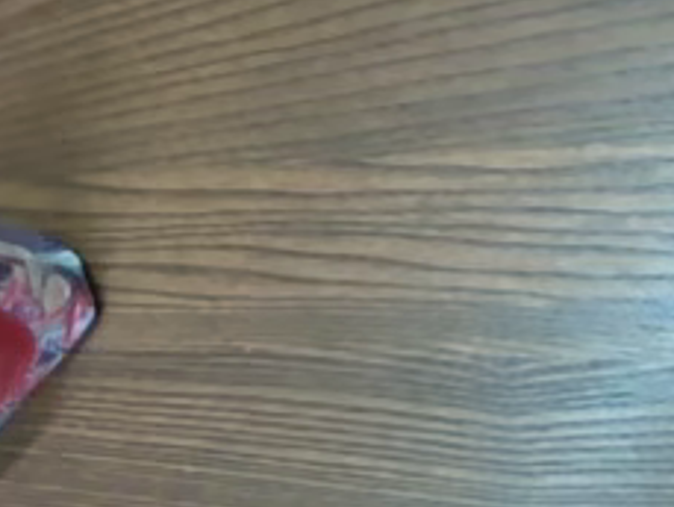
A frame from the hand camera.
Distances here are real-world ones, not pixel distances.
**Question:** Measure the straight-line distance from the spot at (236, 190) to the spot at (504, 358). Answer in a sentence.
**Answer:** It's about 0.127 meters.

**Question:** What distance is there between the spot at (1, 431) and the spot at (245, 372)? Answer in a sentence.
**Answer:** I'd say 0.118 meters.

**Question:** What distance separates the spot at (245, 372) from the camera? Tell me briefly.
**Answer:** About 0.370 meters from the camera.

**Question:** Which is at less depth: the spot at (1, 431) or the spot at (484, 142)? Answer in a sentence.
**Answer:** The nearer one is the spot at (484, 142).

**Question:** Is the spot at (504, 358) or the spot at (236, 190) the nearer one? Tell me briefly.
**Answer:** Going with the spot at (504, 358).

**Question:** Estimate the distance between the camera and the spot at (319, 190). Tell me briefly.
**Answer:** 0.366 meters from the camera.

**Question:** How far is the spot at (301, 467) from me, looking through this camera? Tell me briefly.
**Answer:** Around 0.355 meters.

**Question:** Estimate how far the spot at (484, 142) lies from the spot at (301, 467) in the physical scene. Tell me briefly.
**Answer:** Roughly 0.135 meters in a straight line.

